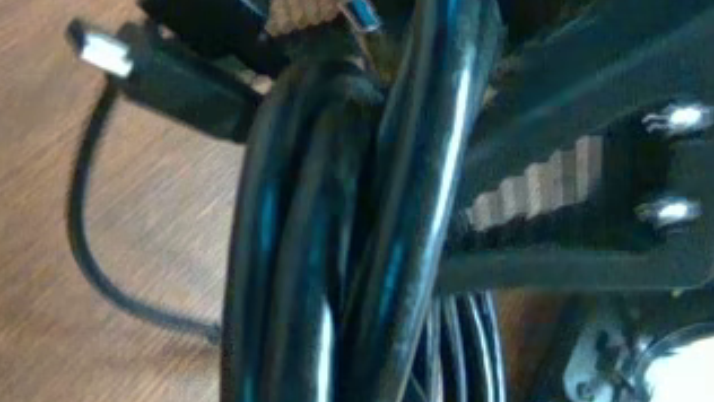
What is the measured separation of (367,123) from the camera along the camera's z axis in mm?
77

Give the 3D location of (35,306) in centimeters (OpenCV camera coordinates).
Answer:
(-12.3, 4.0, 27.1)

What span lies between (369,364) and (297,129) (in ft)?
0.083

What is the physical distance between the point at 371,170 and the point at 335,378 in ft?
0.068

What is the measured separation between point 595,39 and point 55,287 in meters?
0.231

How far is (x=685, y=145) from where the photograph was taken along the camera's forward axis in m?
0.125

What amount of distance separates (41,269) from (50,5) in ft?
0.408

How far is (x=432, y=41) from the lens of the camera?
0.251 feet

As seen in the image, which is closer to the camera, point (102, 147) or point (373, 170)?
point (373, 170)

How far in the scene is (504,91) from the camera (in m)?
0.117

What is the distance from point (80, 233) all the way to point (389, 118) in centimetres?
24.4

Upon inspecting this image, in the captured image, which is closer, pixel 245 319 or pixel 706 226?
pixel 245 319

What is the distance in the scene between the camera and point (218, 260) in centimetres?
32.2

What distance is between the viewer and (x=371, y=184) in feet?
0.245

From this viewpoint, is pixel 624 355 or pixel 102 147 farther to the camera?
pixel 624 355

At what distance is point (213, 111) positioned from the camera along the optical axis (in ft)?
0.477

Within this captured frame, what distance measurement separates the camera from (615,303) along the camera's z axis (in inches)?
16.74

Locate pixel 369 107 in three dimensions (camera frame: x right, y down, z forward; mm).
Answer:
(1, -10, 78)

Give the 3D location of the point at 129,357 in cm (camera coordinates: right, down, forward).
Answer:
(-9.0, 6.2, 28.4)

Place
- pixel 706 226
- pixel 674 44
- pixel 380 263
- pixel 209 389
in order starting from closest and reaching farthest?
pixel 380 263
pixel 674 44
pixel 706 226
pixel 209 389

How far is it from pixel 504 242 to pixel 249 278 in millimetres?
75

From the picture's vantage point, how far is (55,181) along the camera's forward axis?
29.3 centimetres

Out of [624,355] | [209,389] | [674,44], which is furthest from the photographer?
[624,355]
